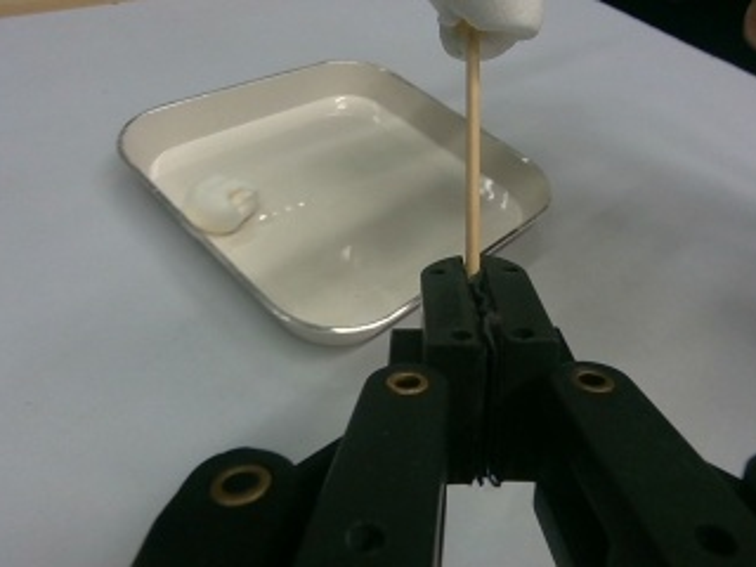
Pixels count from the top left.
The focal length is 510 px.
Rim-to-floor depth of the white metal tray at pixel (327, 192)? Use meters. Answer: 0.016
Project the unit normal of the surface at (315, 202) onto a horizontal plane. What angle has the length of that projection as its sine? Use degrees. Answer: 1
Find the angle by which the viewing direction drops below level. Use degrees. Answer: 49
